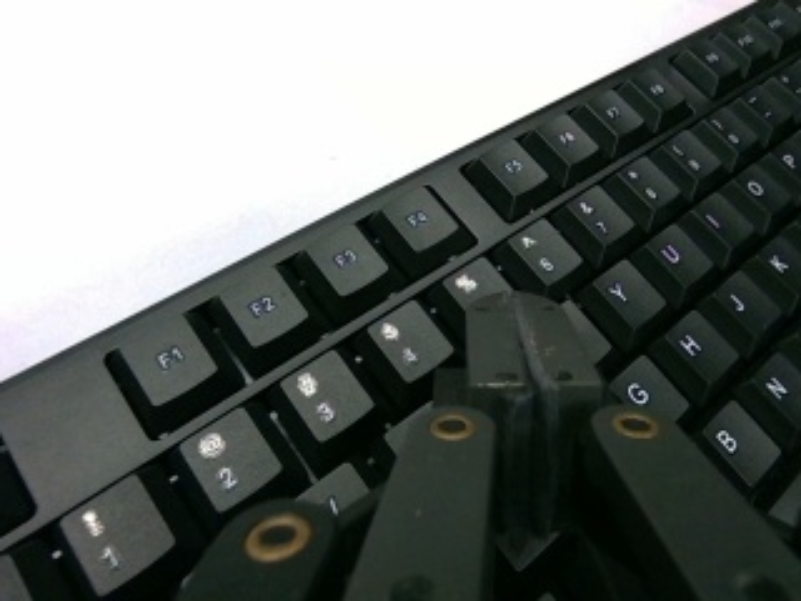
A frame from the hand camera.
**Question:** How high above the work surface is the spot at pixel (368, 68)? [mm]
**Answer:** 0 millimeters

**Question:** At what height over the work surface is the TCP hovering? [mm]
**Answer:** 21 millimeters

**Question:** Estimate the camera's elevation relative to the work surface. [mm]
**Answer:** 121 millimeters

